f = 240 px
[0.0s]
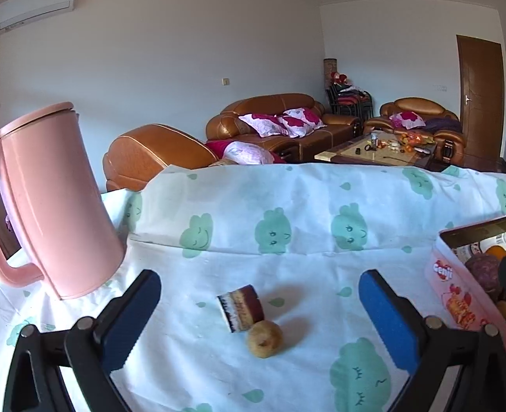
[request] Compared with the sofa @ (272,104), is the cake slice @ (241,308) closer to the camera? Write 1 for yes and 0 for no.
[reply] 1
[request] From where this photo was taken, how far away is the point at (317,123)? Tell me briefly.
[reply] 2.90 m or so.
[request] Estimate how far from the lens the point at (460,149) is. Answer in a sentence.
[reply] It's roughly 2.16 m from the lens.
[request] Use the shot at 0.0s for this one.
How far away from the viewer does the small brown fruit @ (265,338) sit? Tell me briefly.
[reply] Looks like 0.15 m.
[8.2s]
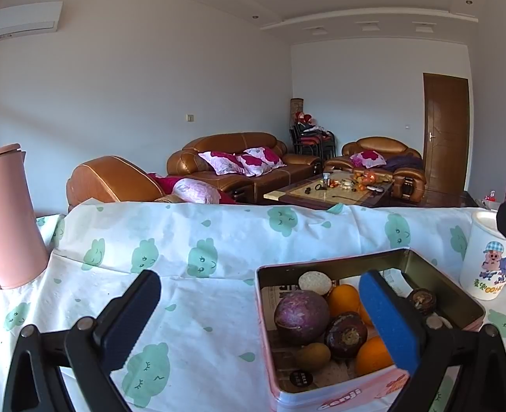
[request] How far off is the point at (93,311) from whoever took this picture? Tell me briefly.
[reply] 0.22 m.
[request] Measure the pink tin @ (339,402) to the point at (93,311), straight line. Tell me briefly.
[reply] About 0.27 m.
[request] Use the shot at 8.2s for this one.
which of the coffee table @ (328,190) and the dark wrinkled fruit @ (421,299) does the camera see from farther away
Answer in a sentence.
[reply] The coffee table is deeper.
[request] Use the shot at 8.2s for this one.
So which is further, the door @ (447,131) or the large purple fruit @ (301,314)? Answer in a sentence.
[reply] I think the door.
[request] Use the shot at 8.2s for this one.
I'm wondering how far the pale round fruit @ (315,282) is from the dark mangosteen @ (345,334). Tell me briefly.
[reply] 0.07 m or so.
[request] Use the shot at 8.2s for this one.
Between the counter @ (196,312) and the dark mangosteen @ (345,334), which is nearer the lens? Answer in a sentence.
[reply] Pretty sure it's the dark mangosteen.
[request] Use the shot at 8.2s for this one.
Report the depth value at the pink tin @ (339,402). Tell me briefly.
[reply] Close to 0.11 m.
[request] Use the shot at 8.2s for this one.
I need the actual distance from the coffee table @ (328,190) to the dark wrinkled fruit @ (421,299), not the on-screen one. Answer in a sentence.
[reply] I get 1.70 m.
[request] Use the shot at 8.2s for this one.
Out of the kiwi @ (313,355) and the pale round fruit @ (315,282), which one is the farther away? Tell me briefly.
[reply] The pale round fruit, I'd say.
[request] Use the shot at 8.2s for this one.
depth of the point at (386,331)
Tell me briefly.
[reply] 0.07 m.
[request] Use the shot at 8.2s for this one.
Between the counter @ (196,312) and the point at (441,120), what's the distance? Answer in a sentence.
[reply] That's roughly 4.56 m.
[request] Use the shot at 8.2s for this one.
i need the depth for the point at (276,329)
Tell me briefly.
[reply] 0.21 m.
